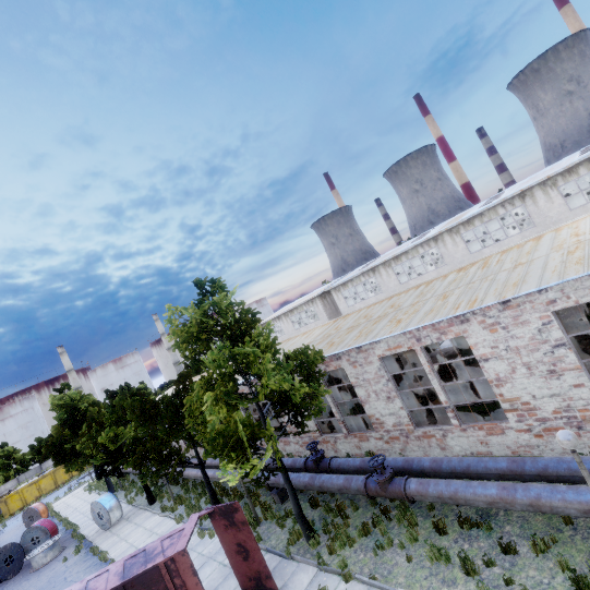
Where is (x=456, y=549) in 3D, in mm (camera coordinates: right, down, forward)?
(4254, 6648, 9404)

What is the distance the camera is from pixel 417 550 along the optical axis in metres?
10.0

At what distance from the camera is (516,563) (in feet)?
27.0

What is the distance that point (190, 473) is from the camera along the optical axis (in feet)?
75.6

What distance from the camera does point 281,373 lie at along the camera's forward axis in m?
13.4

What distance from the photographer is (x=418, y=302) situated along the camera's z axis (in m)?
15.2

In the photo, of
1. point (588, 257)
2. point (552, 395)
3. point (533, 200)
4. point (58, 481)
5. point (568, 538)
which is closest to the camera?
point (568, 538)

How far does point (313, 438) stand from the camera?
61.3 feet

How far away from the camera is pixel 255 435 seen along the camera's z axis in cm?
1158

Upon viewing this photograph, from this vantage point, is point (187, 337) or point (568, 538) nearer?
point (568, 538)

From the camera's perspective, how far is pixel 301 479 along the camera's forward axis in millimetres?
14592

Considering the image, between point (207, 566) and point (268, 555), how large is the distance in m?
3.09

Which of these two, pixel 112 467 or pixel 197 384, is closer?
pixel 197 384

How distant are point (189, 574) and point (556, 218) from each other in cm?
3157

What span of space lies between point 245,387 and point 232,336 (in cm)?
1028

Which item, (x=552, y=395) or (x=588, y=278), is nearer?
(x=588, y=278)

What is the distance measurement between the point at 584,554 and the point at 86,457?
2588cm

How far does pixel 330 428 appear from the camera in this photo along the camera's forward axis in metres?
21.7

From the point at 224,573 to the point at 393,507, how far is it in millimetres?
6781

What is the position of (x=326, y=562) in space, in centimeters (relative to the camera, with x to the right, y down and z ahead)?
(101, 834, 1135)

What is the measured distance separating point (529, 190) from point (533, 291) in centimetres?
2293

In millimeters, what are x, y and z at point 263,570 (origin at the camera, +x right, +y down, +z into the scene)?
(-917, 8195, 10877)

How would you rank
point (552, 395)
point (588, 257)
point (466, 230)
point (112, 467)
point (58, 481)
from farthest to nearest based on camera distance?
point (58, 481) > point (466, 230) > point (112, 467) > point (552, 395) > point (588, 257)
